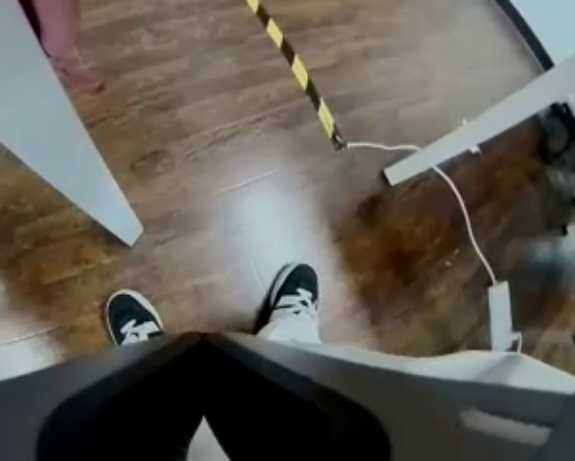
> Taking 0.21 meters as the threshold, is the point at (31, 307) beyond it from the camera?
yes
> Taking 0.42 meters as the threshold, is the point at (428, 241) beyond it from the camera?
yes
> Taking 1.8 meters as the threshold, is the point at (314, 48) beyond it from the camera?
no
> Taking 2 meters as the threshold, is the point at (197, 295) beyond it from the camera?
no
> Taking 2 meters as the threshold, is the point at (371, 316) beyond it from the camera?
no
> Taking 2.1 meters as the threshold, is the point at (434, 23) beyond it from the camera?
no
